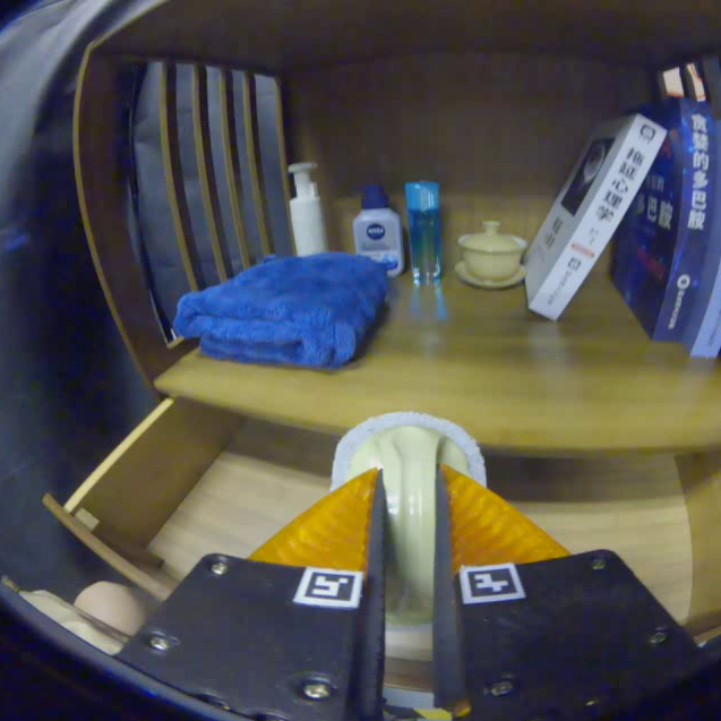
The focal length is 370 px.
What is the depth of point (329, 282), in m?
0.329
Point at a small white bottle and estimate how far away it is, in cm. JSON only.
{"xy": [378, 231], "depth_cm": 44.4}
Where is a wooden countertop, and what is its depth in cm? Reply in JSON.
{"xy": [492, 385], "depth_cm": 26.9}
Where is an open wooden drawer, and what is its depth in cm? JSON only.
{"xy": [176, 475], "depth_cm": 28.3}
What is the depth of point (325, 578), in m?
0.061
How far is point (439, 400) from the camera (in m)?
0.257
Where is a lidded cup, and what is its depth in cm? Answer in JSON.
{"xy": [491, 254], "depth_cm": 39.2}
